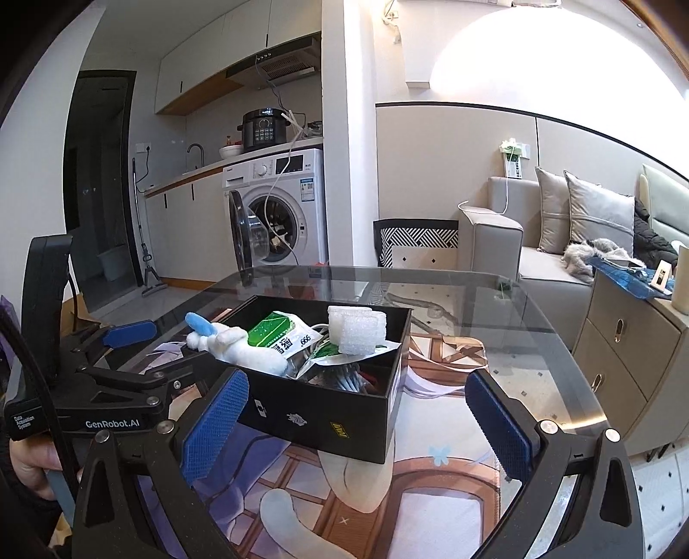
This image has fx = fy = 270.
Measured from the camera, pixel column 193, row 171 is 1.39 meters away.
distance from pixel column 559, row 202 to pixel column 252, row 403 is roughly 1.51 meters
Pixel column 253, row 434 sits 0.19 meters from the camera.
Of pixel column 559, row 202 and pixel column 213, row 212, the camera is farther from pixel column 213, row 212.
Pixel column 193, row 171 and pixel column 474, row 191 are 1.84 meters apart.
